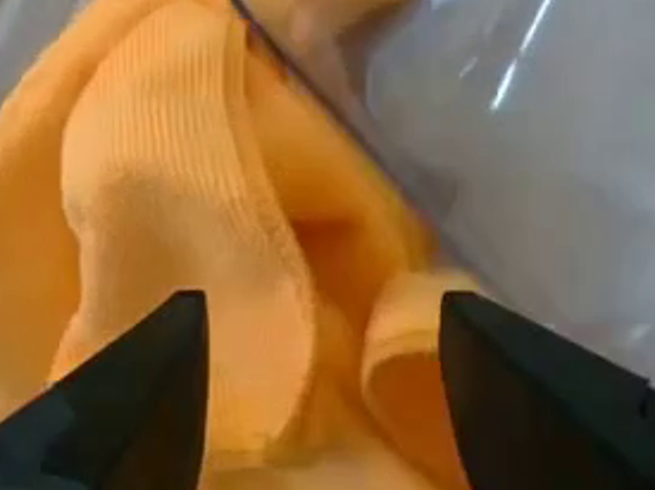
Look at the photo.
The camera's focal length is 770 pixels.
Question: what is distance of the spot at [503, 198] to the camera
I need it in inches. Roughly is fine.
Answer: roughly 10 inches

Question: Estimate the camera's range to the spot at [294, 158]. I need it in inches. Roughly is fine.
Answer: roughly 8 inches

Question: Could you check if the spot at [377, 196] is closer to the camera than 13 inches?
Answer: yep

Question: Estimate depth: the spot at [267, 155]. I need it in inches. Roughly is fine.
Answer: roughly 8 inches

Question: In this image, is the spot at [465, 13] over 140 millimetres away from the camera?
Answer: yep

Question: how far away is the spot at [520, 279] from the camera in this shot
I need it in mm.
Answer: roughly 240 millimetres

